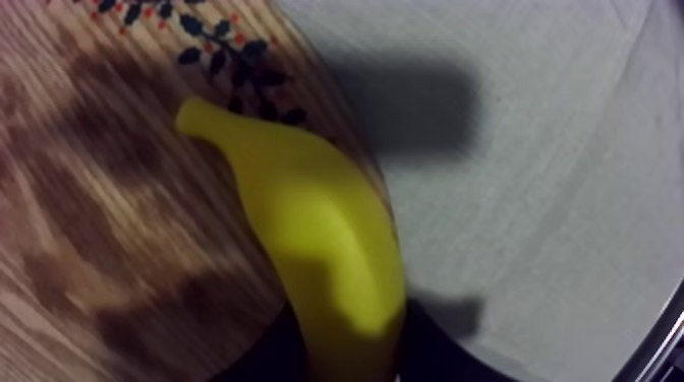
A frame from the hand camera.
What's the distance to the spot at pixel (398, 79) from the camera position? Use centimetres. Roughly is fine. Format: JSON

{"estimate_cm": 14}

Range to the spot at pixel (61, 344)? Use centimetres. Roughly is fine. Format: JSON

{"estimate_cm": 16}

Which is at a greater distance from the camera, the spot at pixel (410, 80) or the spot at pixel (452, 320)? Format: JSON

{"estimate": "spot at pixel (452, 320)"}

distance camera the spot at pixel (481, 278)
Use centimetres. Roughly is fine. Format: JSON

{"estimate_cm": 17}

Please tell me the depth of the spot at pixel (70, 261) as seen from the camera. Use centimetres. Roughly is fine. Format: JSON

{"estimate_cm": 15}

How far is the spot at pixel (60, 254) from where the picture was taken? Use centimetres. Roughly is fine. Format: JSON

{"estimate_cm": 15}

